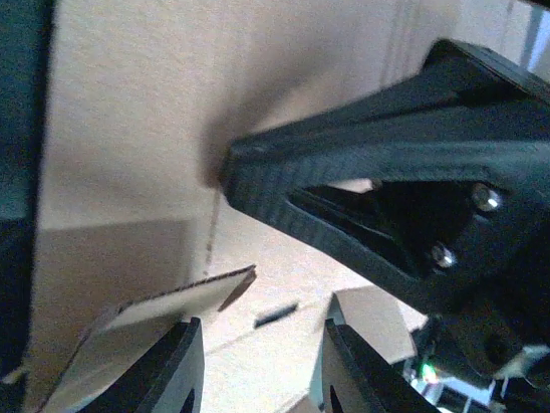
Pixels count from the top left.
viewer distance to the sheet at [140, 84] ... 8.2 centimeters
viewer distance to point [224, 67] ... 9.9 centimeters
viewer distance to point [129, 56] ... 7.8 centimeters
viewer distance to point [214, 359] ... 13.1 centimeters
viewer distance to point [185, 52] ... 8.9 centimeters
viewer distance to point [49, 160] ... 7.1 centimeters
